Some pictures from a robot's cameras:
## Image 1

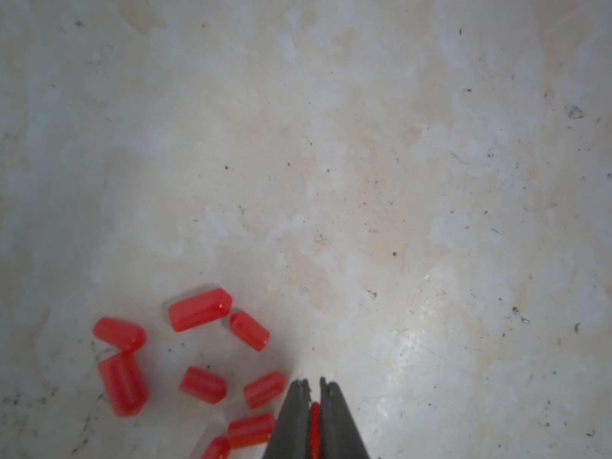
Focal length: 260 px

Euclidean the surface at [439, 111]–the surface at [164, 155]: 0.128 m.
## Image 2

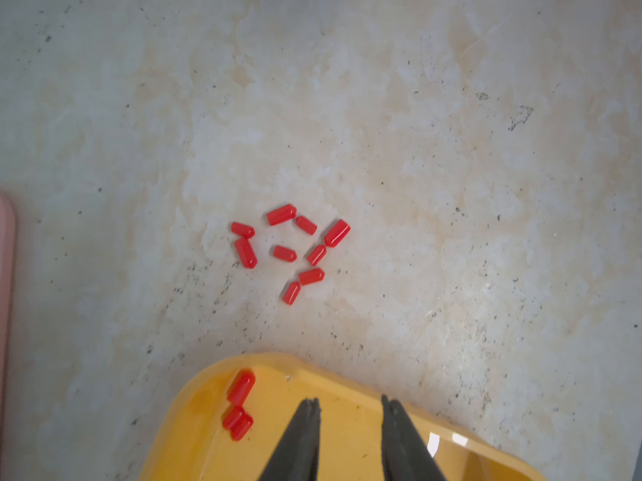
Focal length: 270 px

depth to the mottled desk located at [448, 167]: 0.230 m.
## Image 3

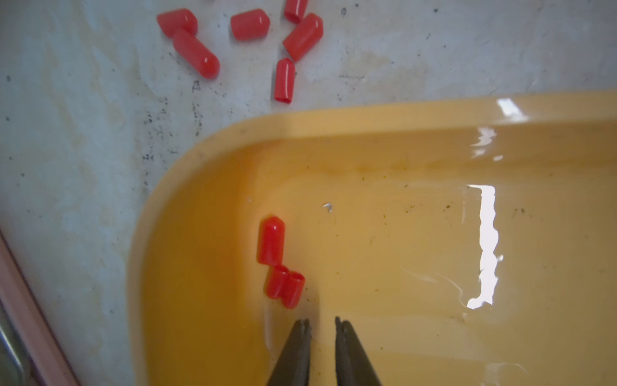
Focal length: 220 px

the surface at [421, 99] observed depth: 0.101 m.
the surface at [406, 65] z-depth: 0.100 m.
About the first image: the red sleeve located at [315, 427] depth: 0.076 m.
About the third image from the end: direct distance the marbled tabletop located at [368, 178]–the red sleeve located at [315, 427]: 0.093 m.
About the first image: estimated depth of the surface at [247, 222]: 0.112 m.
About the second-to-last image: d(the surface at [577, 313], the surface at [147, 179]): 0.375 m.
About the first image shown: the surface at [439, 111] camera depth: 0.127 m.
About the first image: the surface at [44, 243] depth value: 0.100 m.
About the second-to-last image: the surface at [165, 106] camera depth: 0.243 m.
